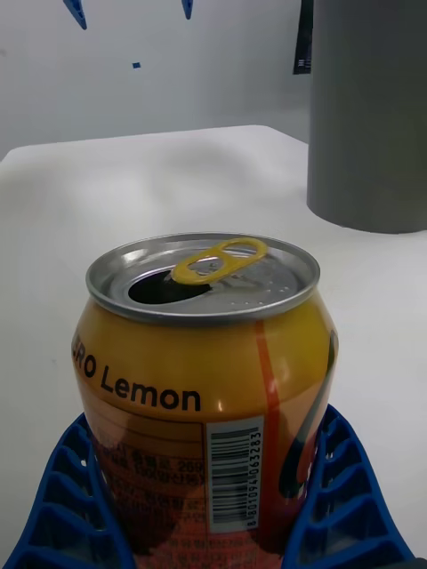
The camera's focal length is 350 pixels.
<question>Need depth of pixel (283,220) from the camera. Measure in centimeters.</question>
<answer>Its depth is about 43.5cm.</answer>
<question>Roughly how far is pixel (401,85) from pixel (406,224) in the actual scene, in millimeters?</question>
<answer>Around 144mm.</answer>
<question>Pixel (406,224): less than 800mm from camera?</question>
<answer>yes</answer>
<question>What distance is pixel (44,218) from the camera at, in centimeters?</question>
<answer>Maybe 44.4cm.</answer>
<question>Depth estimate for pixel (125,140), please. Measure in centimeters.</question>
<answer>I'd estimate 79.9cm.</answer>
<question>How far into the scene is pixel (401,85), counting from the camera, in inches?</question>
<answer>The camera is 12.0in from pixel (401,85).</answer>
